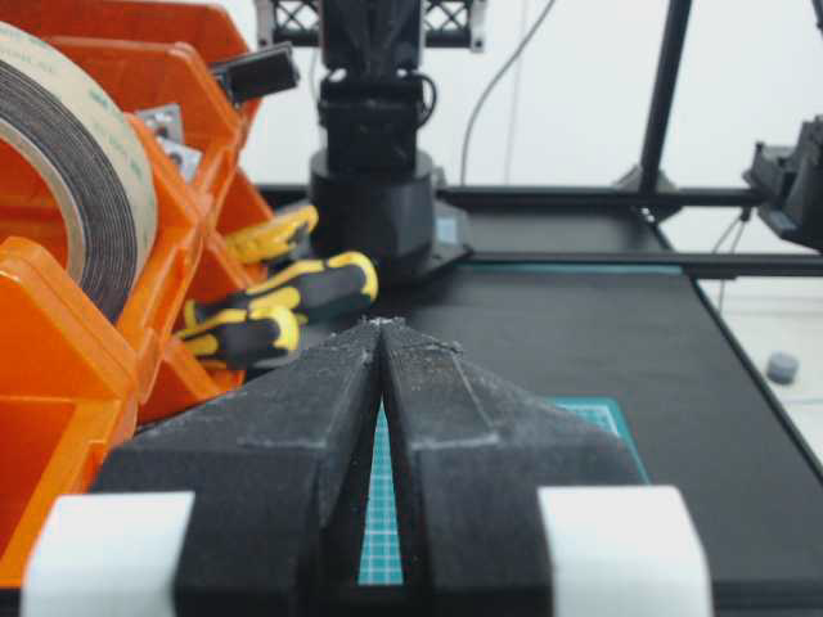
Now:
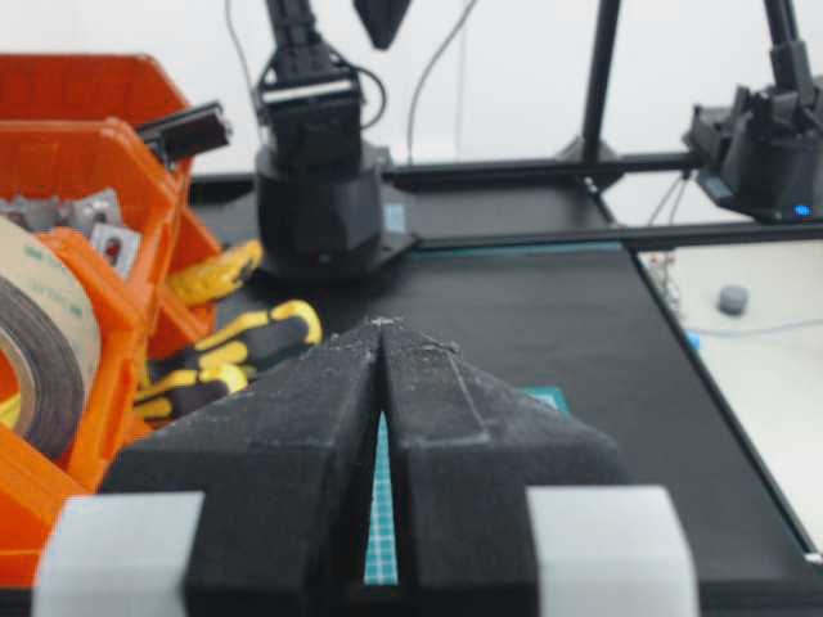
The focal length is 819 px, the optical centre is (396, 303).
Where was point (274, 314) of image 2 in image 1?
[330, 263]
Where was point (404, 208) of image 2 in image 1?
[456, 222]
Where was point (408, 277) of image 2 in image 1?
[458, 286]
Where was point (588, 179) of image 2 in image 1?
[645, 209]
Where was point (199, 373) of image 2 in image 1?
[249, 313]
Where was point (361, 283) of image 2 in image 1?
[410, 289]
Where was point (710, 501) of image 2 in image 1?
[779, 522]
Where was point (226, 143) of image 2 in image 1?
[294, 85]
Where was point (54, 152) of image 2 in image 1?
[121, 69]
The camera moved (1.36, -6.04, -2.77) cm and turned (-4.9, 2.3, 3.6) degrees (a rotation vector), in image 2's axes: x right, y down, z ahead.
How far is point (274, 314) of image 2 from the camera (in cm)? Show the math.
In image 1: (330, 263)
Lens distortion: small
Without the rotation = (330, 263) rotated by (4.9, -2.3, -3.6) degrees = (292, 197)
Parallax in y = 197 - 314 = -117 px
Pixels from centre = 197 - 303 = -106 px
Depth = (focal length * move down - pixels from centre * move ahead) / parallax = (819 * (-6.04) - (-106) * (-2.77)) / (-117) = (-4946.76 - 293.62) / (-117) = -5240.38 / (-117) = 44.8 cm
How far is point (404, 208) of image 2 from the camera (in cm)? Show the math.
In image 1: (456, 222)
Lens distortion: small
Without the rotation = (456, 222) rotated by (4.9, -2.3, -3.6) degrees = (416, 148)
Parallax in y = 148 - 208 = -60 px
Pixels from centre = 148 - 303 = -155 px
Depth = (focal length * move down - pixels from centre * move ahead) / parallax = (819 * (-6.04) - (-155) * (-2.77)) / (-60) = (-4946.76 - 429.35) / (-60) = -5376.11 / (-60) = 89.6 cm
